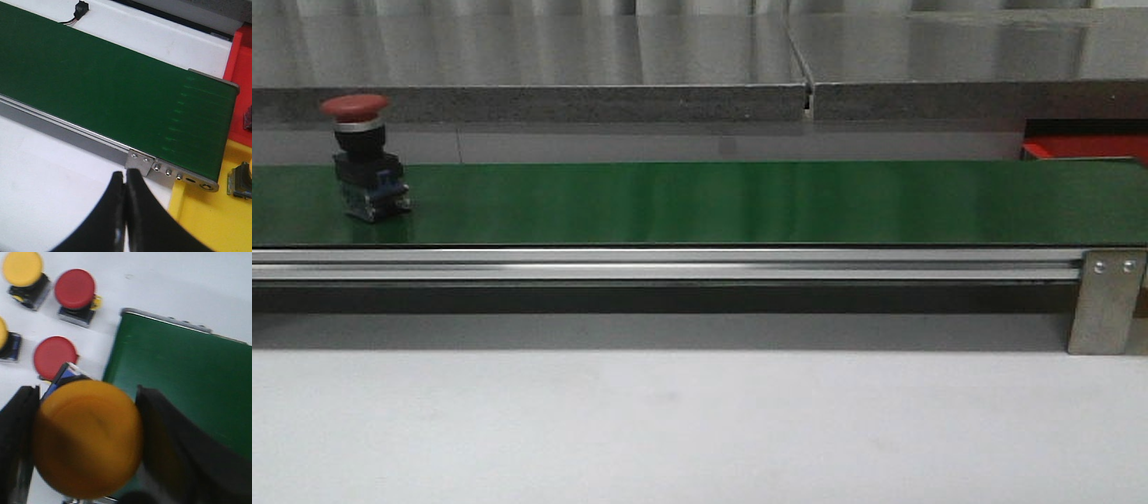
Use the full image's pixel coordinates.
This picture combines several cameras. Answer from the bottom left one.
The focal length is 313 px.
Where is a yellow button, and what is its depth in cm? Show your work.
Location: (88, 437)
Edge pixels: (32, 439), (142, 439)
Apparent span = 142 - 32 = 110 px
True span ≈ 3.6 cm
Distance from the camera = focal length · true span / apparent span = 313 · 3.6 / 110 = 10.2 cm
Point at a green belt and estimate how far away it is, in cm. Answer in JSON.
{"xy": [203, 389], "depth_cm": 26.6}
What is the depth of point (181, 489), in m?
0.077
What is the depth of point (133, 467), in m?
0.102
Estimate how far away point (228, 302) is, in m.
0.357
